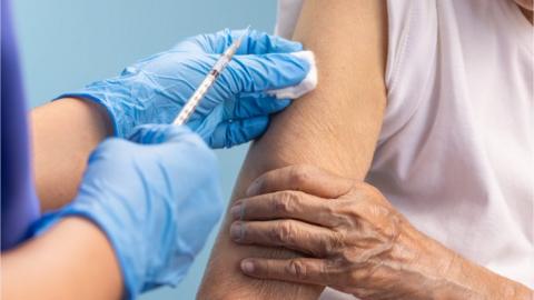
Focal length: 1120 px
From the camera, how far is the syringe? Answer in centimeters.
81.4 centimetres

Say the depth of the blue latex glove @ <187, 72>. Answer in centimeters.
87.0 centimetres

distance camera pixel <285, 15>
Answer in centimeters.
97.1 centimetres

Say how far the white cotton pad @ <303, 83> is from the syringe @ <208, 81>. Answer in centimeters.
9.0 centimetres

For this image, determine the depth of the white cotton pad. Answer in centimeters.
87.0 centimetres

